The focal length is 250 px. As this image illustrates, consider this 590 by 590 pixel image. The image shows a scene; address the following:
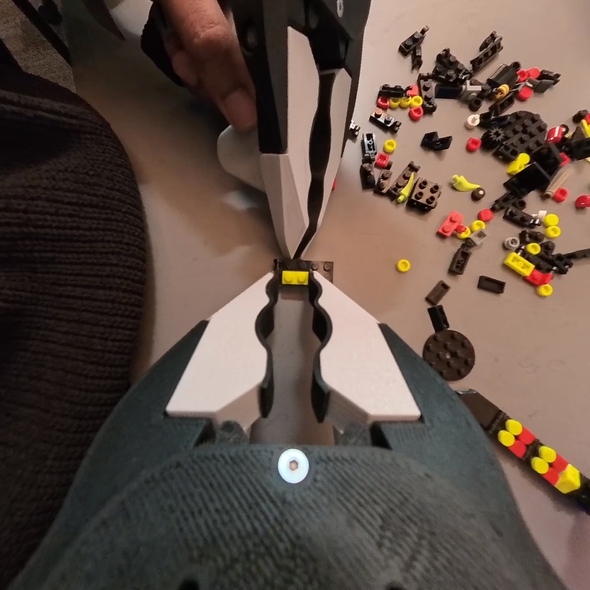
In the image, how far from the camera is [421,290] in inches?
6.50

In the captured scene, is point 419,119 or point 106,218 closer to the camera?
point 106,218

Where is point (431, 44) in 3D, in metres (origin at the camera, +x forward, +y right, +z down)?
(0.183, 0.101, -0.185)

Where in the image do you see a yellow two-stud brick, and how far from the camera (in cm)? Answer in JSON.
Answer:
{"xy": [295, 277], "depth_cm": 15.4}

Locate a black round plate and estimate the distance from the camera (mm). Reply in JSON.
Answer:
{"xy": [448, 354], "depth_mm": 159}

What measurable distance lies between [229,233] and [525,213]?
0.201 meters

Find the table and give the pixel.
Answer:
(367, 303)

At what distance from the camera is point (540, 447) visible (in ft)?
0.487

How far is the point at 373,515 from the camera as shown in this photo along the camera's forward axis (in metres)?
0.043

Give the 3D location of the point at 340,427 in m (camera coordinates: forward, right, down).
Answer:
(0.073, 0.014, 0.039)

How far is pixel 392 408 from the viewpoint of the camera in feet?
0.211

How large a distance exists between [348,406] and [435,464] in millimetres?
22

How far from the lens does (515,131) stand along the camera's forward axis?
17.2 centimetres

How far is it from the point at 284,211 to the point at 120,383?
5.05 inches

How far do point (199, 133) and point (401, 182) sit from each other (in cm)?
14.4

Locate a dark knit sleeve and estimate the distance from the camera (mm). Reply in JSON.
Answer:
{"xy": [64, 255], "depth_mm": 123}

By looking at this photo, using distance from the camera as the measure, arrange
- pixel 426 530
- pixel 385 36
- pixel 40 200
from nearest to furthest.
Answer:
pixel 426 530 → pixel 40 200 → pixel 385 36

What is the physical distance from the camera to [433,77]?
7.03 inches

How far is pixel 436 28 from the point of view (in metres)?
0.184

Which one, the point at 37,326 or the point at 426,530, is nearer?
the point at 426,530

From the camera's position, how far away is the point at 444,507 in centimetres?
4.5
